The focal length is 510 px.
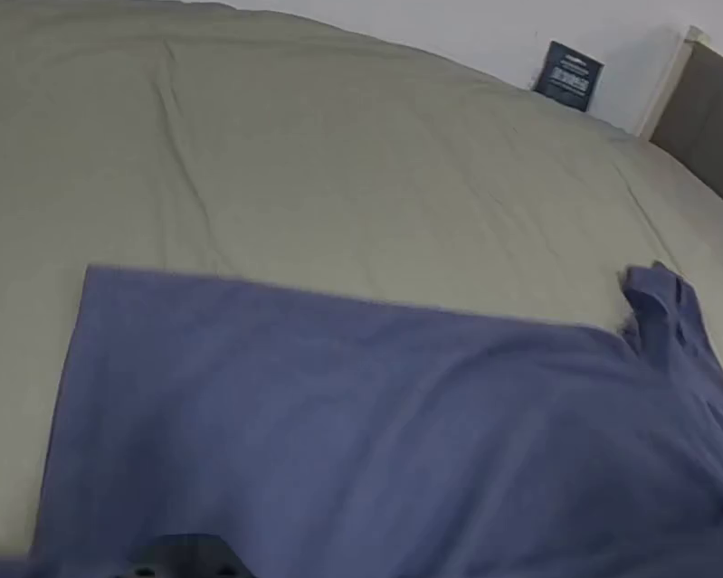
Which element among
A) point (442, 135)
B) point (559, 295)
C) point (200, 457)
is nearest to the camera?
point (200, 457)

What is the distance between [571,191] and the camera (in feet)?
2.136

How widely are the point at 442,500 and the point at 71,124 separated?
1.325 feet

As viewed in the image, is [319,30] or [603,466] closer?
[603,466]

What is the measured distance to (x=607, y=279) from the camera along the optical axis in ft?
1.666

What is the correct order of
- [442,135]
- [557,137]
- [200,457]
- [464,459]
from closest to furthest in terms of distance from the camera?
[200,457] < [464,459] < [442,135] < [557,137]

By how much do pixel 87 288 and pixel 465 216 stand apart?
13.28 inches

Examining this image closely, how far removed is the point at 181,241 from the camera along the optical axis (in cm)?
31.7

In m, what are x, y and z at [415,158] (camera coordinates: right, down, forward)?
(0.061, -0.134, 0.535)

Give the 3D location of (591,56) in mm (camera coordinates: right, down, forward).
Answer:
(620, -568, 1182)

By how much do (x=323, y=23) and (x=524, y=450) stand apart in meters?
0.974

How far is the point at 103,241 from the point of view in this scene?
29.2 cm

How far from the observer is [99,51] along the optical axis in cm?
51.9

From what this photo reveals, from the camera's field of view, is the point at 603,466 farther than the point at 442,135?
No

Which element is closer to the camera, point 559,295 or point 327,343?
point 327,343

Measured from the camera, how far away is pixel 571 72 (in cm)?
120.1

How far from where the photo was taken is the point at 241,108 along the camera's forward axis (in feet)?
1.618

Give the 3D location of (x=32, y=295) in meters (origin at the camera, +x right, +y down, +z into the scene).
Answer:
(-0.180, 0.002, 0.243)

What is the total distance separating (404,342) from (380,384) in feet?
0.136

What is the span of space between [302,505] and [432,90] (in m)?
0.687

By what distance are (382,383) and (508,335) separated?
0.405 ft

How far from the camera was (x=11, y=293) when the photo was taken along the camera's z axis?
0.238 metres

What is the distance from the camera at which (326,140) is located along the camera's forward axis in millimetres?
495
